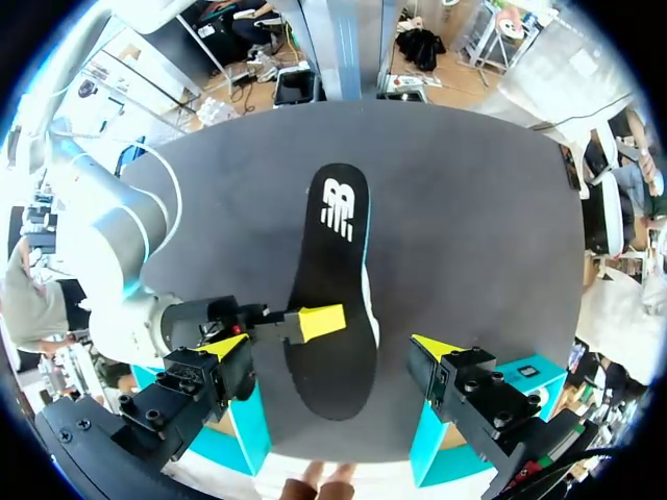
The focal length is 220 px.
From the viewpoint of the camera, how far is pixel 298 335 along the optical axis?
0.17 metres

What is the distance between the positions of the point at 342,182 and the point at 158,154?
69.8 centimetres

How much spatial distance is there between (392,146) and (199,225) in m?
0.49

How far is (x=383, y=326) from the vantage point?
16.65 inches

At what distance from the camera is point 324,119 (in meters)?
0.43

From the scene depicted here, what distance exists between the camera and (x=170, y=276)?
489mm

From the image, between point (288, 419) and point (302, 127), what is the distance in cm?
72.0

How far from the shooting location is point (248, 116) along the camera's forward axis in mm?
458

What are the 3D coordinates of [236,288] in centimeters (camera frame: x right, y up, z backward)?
(-21.5, -7.4, -46.1)

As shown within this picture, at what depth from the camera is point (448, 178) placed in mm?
404

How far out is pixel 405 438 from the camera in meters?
0.41

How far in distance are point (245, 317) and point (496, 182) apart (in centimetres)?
55.4

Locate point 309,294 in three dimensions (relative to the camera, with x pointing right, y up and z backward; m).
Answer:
(-0.020, -0.035, -0.195)

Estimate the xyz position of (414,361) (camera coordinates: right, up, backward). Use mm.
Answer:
(39, -51, -90)

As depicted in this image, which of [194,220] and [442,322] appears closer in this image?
[442,322]

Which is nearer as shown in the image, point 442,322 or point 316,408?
point 316,408

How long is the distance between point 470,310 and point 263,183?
533 millimetres

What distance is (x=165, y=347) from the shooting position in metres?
0.17

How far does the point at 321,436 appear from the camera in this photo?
0.44 m

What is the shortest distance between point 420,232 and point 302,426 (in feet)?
1.82
